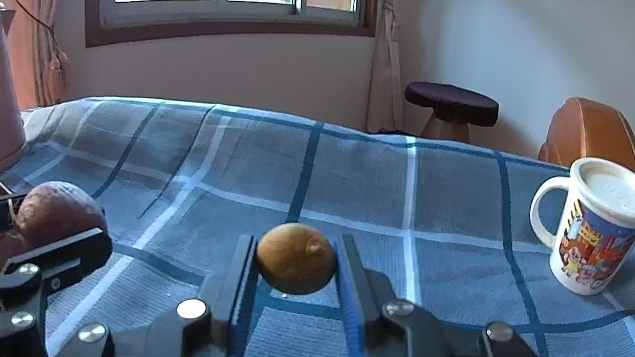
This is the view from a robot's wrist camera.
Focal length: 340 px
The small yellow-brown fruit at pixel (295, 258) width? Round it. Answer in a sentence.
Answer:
Measured across, the small yellow-brown fruit at pixel (295, 258) comes to 3 cm.
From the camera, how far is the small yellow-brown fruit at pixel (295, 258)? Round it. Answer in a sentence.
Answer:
The depth of the small yellow-brown fruit at pixel (295, 258) is 10 cm.
